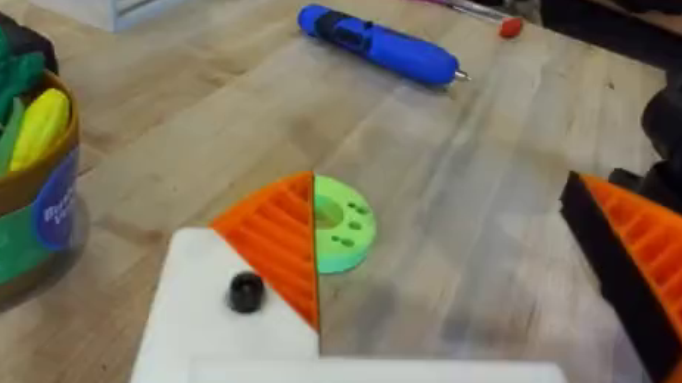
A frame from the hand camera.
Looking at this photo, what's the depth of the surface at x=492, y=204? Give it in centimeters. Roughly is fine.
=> 48 cm
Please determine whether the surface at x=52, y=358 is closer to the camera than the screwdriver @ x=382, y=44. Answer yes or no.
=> Yes
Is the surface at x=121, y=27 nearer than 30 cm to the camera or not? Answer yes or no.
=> No
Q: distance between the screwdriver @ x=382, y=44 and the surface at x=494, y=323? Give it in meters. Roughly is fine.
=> 0.36 m
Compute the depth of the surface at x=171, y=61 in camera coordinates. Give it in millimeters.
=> 551 mm
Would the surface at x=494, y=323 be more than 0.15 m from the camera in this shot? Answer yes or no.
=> Yes
